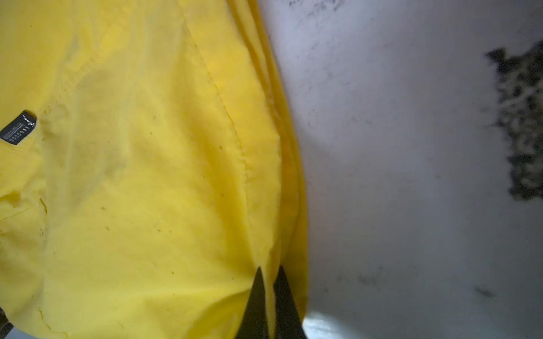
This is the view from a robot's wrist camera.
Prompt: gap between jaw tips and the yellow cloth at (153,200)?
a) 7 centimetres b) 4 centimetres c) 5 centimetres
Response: a

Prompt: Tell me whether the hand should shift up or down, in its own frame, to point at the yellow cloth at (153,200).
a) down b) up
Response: b

